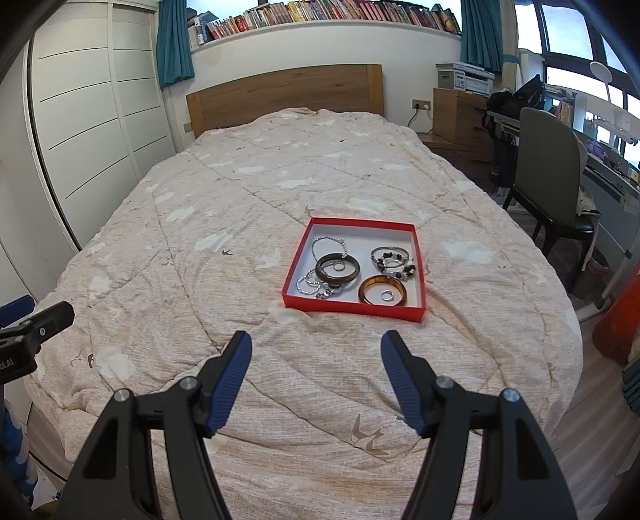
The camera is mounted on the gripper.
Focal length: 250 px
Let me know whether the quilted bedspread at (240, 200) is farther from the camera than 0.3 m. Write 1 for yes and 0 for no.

1

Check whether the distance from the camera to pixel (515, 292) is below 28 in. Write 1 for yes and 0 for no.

1

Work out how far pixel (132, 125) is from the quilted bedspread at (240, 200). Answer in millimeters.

Straight line: 1431 mm.

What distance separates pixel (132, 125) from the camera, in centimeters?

Somewhere near 113.6 cm.

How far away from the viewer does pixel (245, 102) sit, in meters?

Close to 1.525 m.

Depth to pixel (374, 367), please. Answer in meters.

The camera is 0.273 m from pixel (374, 367).

